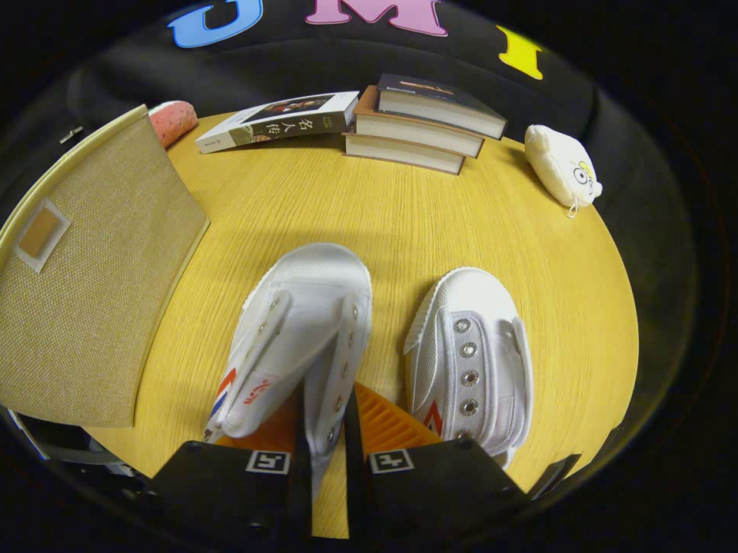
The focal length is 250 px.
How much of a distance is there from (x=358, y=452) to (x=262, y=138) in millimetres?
415

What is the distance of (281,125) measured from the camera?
278mm

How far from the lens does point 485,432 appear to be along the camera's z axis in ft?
0.319

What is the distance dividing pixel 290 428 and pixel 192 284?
19.1cm

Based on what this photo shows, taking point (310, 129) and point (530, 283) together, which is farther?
point (310, 129)

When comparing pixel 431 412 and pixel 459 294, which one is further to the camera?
pixel 459 294

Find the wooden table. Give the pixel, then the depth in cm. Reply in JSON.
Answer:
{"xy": [416, 223], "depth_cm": 25.8}

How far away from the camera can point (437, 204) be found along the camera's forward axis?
0.911ft

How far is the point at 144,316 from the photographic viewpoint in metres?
0.150

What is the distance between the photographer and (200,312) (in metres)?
0.185

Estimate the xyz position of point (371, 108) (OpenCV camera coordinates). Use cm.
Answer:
(1.4, -25.2, 26.0)

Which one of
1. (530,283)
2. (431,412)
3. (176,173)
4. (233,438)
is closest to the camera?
(233,438)

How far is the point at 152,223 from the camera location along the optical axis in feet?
0.484

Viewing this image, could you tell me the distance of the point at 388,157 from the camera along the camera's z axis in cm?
31.4

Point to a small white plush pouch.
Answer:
[562,169]

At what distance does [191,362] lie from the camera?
0.160 meters

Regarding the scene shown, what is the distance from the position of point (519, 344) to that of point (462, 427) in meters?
0.065

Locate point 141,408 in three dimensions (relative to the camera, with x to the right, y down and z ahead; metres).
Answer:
(-0.202, 0.139, 0.126)

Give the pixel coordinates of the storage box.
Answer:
(86, 292)

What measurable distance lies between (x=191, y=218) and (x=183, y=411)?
0.695 ft
